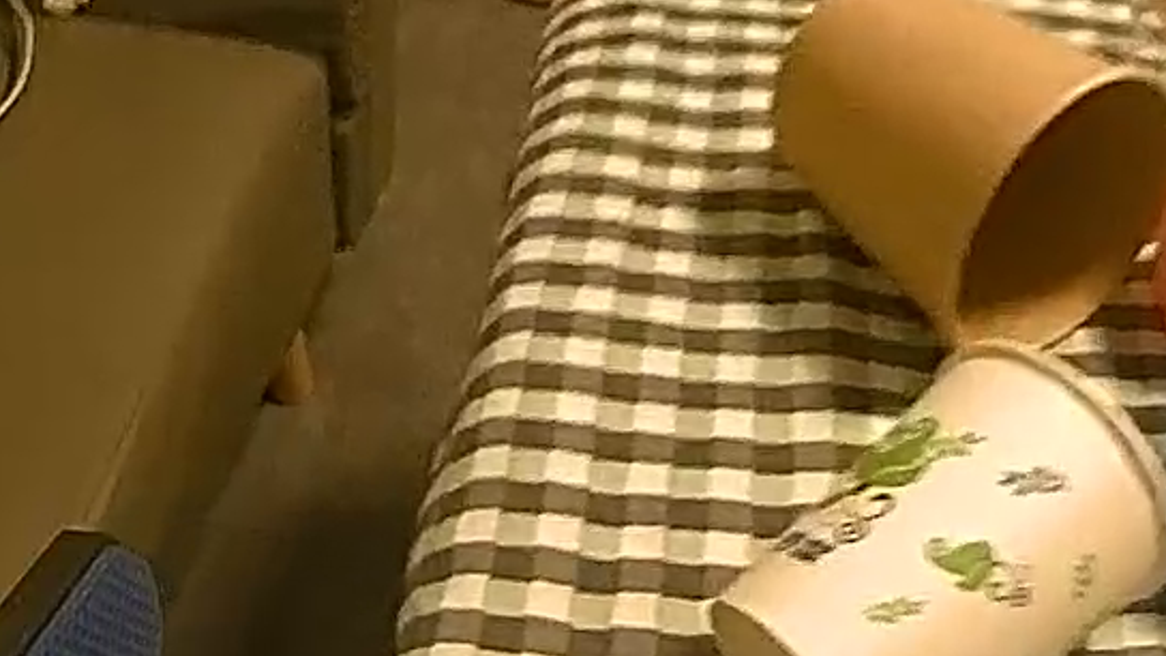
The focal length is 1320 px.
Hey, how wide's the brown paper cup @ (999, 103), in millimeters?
74 millimeters
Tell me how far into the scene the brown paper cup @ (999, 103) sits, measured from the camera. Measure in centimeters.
31.1 centimeters
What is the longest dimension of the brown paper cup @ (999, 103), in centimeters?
11.5 centimeters
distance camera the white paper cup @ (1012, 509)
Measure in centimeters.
24.4 centimeters
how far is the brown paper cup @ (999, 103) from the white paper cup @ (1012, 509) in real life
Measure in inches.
4.2 inches
